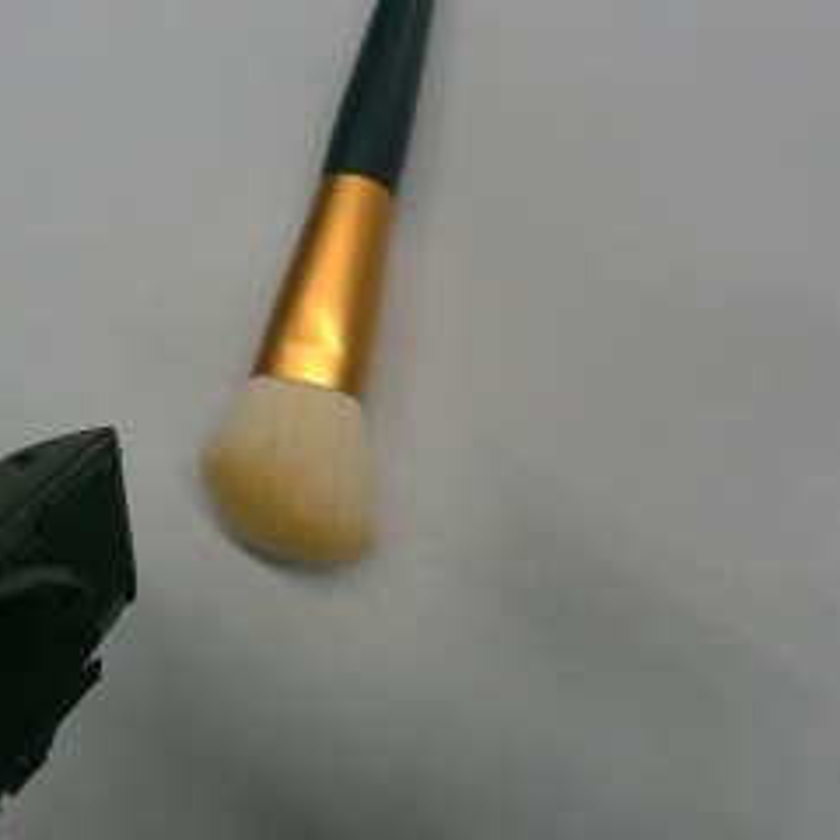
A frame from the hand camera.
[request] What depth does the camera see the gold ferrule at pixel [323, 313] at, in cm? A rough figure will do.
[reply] around 15 centimetres
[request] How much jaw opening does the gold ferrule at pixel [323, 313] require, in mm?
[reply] around 19 millimetres
